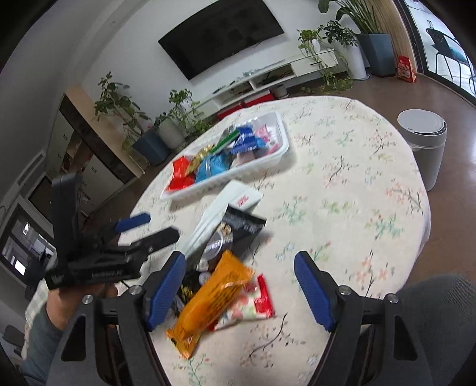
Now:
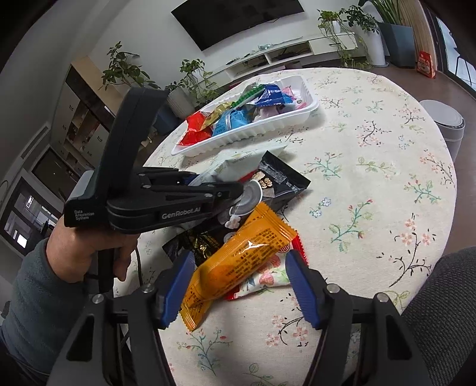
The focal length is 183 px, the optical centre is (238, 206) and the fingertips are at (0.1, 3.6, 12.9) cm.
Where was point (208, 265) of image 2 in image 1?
[192, 304]
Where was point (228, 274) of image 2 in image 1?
[207, 309]
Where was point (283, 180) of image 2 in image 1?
[241, 226]
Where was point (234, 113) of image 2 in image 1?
[213, 160]
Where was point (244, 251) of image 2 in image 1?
[217, 290]
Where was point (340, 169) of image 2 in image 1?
[305, 213]
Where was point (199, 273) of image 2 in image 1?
[186, 311]
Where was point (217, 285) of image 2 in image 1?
[200, 319]
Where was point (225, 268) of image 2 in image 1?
[204, 304]
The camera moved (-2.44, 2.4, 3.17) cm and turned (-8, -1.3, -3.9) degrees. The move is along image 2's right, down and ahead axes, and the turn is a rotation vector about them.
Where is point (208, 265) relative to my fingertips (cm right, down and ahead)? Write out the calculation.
In image 1: (192, 304)
Lens distortion: too large to triangulate
Depth by eye ≈ 13.1 cm
Right of the camera ≈ -2.3 cm
Down from the camera ≈ 4.5 cm
From the fingertips = (right, down, depth) - fingertips = (-2.3, 4.5, 13.1) - (0.1, 3.6, 12.9) = (-2.4, 0.9, 0.2) cm
Between the fingers? maybe
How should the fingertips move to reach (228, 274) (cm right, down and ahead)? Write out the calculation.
In image 1: (207, 309)
Lens distortion: too large to triangulate
Depth by eye ≈ 12.6 cm
Right of the camera ≈ -0.8 cm
Down from the camera ≈ 5.0 cm
From the fingertips = (right, down, depth) - fingertips = (-0.8, 5.0, 12.6) - (0.1, 3.6, 12.9) = (-0.9, 1.4, -0.3) cm
Between the fingers? maybe
